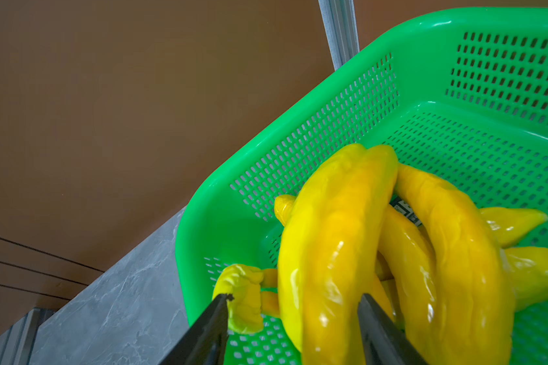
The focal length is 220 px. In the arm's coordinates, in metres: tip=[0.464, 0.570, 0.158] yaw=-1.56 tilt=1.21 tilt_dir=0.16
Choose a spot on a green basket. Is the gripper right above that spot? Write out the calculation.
Green basket: pixel (495, 18)
Going straight down, the gripper lands at: (303, 312)
Gap right in the image ≈ 0.194 m
Gap up in the image ≈ 0.224 m
Image right, in the arm's axes = (cos(yaw), sin(yaw)) = (cos(-1.56), sin(-1.56)) = (0.011, -1.000)
Image up, in the arm's axes = (-sin(yaw), cos(yaw)) = (1.000, 0.011)
Move = gap right × image right + gap up × image up = 0.194 × (0.011, -1.000) + 0.224 × (1.000, 0.011) = (0.226, -0.192) m
Goal = tip + move = (0.464, 0.570) + (0.226, -0.192) = (0.690, 0.378) m
Distance to move = √(0.226² + (-0.192)²) = 0.297 m
Lined up (within 0.02 m)? 0.297 ≥ 0.02, so no
